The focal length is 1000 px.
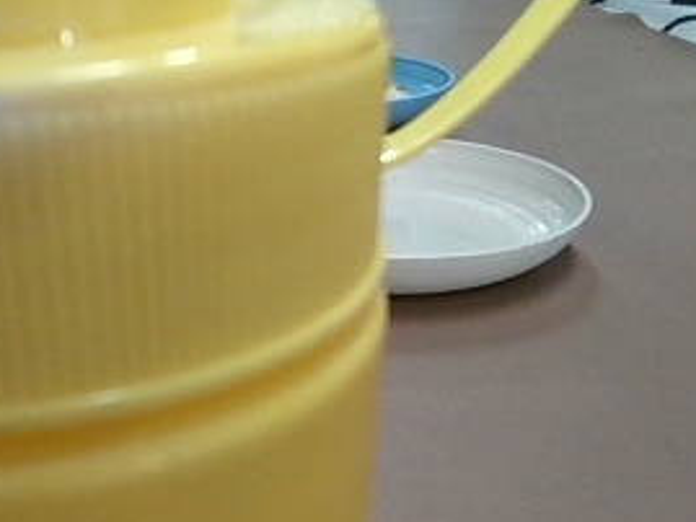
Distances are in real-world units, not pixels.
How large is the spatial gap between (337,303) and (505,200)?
481mm

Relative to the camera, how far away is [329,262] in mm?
67

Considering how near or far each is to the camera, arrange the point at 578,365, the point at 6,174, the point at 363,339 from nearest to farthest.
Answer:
the point at 6,174 < the point at 363,339 < the point at 578,365

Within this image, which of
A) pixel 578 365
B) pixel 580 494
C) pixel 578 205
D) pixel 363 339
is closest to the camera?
pixel 363 339

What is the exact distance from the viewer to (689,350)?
0.400 m

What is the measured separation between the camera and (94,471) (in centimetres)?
5.9

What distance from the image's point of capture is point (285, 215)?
62 millimetres

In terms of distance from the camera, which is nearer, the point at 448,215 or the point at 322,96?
the point at 322,96

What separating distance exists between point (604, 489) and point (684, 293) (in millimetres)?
168

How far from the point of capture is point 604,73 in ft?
2.966

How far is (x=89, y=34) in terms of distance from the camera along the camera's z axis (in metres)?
0.057

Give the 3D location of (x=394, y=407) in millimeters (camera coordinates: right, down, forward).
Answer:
(15, 51, 349)

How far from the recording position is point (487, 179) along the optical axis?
56.2 centimetres

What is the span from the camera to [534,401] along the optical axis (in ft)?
1.172

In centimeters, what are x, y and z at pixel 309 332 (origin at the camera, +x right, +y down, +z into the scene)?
(-0.3, 0.5, 6.6)

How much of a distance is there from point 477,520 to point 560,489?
3.2cm

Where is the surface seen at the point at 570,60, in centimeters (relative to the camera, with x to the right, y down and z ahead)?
(19.2, -17.3, 95.4)

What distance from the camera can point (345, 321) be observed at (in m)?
0.070

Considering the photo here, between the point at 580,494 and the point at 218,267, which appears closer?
the point at 218,267

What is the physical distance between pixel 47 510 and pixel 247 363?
0.016 meters
